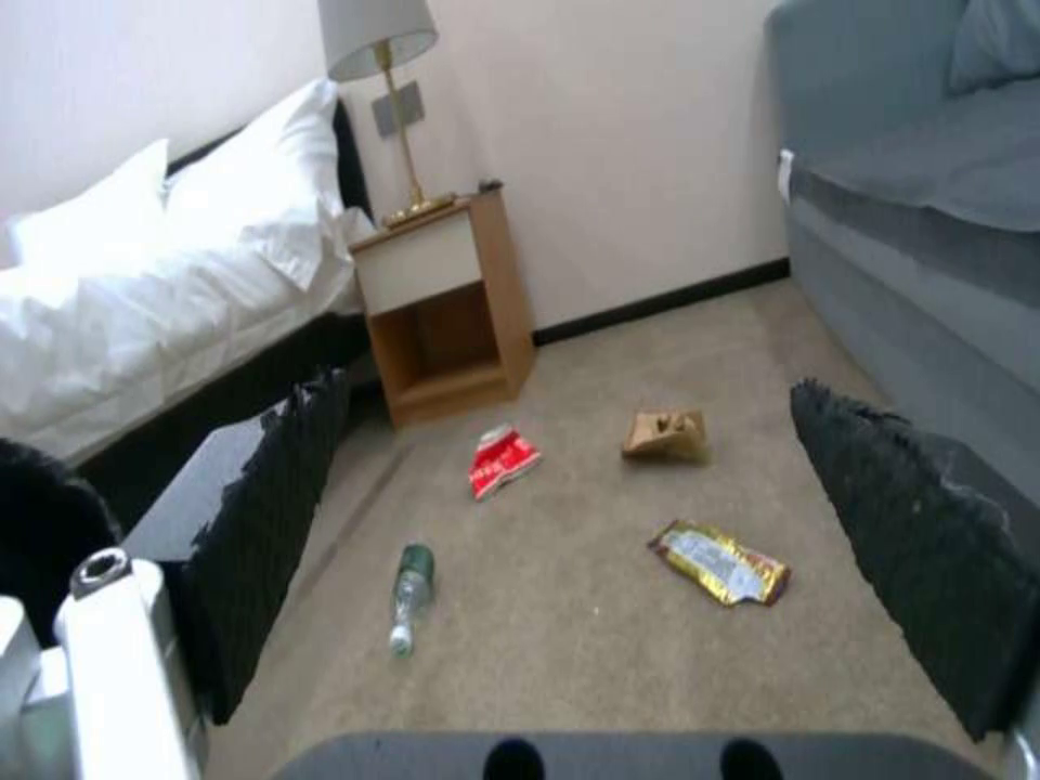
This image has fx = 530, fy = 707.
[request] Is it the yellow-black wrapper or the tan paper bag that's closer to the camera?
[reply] That would be the yellow-black wrapper.
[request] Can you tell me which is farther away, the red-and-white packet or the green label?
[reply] the red-and-white packet
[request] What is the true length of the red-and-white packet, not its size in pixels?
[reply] That's around 143 millimeters.
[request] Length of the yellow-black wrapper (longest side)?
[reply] It measures roughly 193 millimeters.
